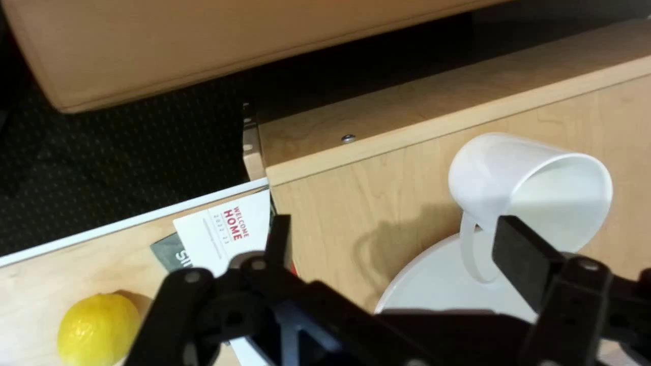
Given 200 mm, is the surface at (250, 219) nearer the camera than that?
(A) No
(B) Yes
A
Taking the surface at (376, 98) as the closer one, how much farther is the surface at (93, 165)?
(A) 1228 mm
(B) 557 mm
(C) 1824 mm
(D) 827 mm
B
Distance of the surface at (239, 330) from the lens?
(A) 115 mm
(B) 56 mm
(C) 27 mm
A
How far away does the surface at (588, 248) sit from the point where this was shot?
(A) 834 mm
(B) 222 mm
(C) 430 mm
C
